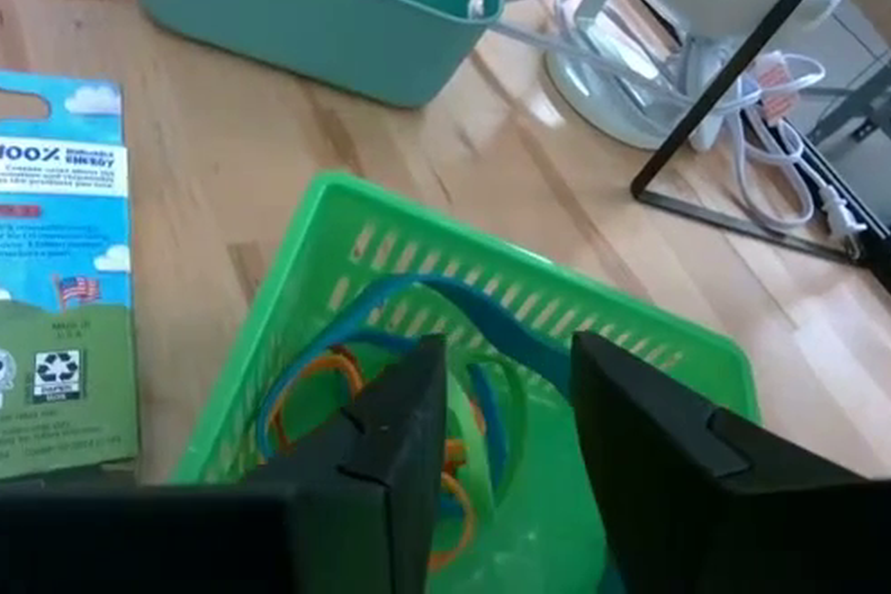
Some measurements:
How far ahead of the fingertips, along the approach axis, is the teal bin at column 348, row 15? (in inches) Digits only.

6.4

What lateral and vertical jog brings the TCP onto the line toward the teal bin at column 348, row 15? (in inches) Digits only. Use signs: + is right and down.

(-2.3, -2.7)

